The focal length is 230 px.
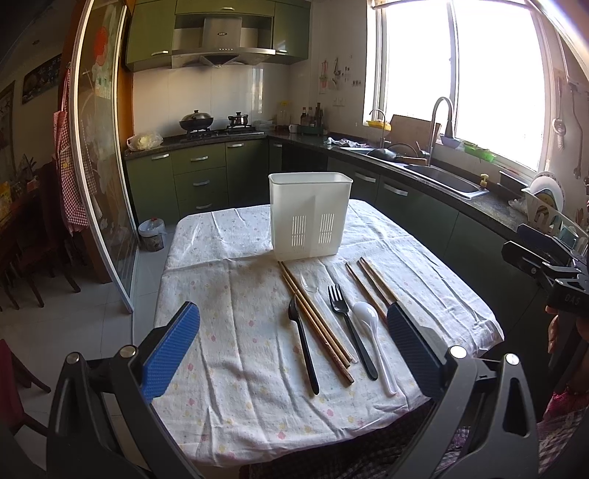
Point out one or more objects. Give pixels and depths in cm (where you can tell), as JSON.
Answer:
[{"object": "black spoon", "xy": [303, 345], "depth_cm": 27.4}, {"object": "white spoon", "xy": [373, 341], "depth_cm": 28.4}, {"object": "white slotted utensil holder", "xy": [309, 216], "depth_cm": 39.9}, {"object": "black fork", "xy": [351, 331], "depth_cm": 29.8}, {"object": "clear spoon", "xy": [308, 282]}]

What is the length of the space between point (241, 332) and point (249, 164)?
185.6 centimetres

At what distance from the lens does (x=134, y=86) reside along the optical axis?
4.639 feet

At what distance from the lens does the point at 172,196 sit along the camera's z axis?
173.1 cm

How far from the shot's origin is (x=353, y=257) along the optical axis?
0.46 meters

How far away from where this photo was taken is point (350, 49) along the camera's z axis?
137.0 cm

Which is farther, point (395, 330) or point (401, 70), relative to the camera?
point (401, 70)

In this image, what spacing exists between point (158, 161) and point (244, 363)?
5.959 ft

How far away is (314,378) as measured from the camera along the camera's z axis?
23.3 centimetres

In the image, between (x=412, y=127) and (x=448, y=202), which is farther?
(x=412, y=127)

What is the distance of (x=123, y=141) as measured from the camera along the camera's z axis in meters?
1.37

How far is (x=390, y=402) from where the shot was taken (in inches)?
7.99

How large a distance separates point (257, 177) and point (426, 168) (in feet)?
4.82

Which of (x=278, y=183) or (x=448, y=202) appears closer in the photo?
(x=278, y=183)

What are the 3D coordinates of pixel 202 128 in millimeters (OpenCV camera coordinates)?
(-827, -1031, 1775)

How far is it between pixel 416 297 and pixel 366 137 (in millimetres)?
1604

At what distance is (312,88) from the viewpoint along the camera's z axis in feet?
6.29

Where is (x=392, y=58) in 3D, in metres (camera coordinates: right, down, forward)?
(0.774, -1.424, 1.201)
